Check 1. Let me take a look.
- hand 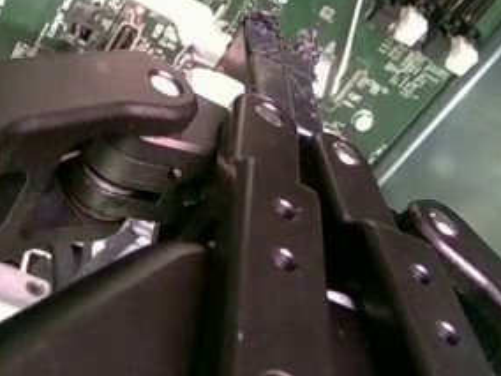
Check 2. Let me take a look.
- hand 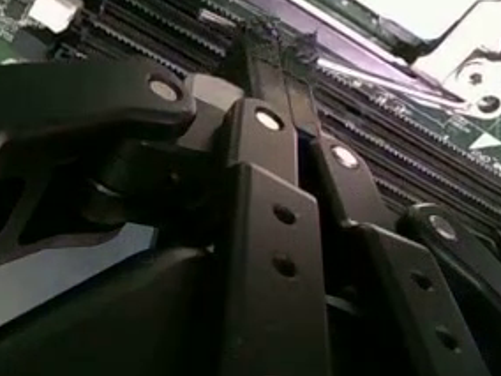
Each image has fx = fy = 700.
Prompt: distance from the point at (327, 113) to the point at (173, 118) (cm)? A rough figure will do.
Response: About 8 cm

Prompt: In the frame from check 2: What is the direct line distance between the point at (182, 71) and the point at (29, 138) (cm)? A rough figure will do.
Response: About 9 cm

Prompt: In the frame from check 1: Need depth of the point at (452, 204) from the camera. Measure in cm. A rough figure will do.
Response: About 22 cm

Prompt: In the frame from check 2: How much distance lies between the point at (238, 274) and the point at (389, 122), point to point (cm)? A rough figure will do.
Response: About 12 cm

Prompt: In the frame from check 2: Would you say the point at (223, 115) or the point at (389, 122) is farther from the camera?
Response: The point at (389, 122)

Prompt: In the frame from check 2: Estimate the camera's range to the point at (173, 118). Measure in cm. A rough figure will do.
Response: About 11 cm

